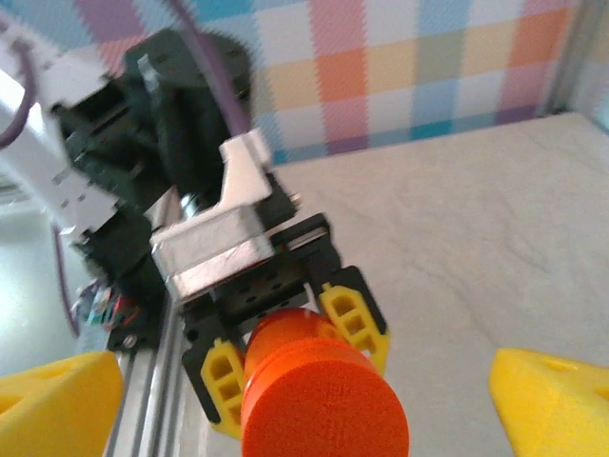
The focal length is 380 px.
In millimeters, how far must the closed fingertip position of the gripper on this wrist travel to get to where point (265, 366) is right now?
32

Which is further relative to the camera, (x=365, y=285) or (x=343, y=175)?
(x=343, y=175)

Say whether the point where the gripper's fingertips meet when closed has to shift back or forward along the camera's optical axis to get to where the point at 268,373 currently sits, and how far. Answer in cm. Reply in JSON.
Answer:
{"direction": "forward", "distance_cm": 2.1}

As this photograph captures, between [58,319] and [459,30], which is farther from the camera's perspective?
[459,30]

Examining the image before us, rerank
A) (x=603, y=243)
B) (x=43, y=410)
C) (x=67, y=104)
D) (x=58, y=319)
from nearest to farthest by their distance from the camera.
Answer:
(x=43, y=410)
(x=67, y=104)
(x=603, y=243)
(x=58, y=319)

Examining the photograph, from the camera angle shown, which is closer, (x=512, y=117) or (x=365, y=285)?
(x=365, y=285)

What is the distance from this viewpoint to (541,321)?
1.401 ft

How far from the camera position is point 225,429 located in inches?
6.97

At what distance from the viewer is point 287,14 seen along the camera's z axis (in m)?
0.591

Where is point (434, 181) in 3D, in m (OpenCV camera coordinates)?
(0.222, -0.080, 0.617)

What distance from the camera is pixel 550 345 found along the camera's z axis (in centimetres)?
40.7

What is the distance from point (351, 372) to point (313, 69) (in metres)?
0.637

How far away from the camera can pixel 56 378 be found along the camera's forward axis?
75 mm

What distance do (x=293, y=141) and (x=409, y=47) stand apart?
10.66 inches

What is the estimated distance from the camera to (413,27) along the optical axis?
62.2 centimetres

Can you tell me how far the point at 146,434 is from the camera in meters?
0.410

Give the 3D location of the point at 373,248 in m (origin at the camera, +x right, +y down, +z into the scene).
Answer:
(0.106, 0.026, 0.540)

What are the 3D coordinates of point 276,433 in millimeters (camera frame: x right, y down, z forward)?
(-7, 58, 105)

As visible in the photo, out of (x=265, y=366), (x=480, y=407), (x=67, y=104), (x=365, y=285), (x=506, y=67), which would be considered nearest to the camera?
(x=265, y=366)

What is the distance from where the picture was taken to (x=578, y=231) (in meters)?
0.503

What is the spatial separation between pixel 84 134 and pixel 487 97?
0.731 meters

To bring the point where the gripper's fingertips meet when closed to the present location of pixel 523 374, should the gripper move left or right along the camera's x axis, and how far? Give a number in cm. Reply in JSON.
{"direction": "right", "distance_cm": 4.7}

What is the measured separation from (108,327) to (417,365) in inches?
15.42

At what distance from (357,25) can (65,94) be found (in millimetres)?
500

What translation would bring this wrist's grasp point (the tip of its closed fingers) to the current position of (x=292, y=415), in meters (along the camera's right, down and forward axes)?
(-0.004, 0.018, 0.013)

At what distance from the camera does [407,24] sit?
0.618m

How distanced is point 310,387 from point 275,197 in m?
0.076
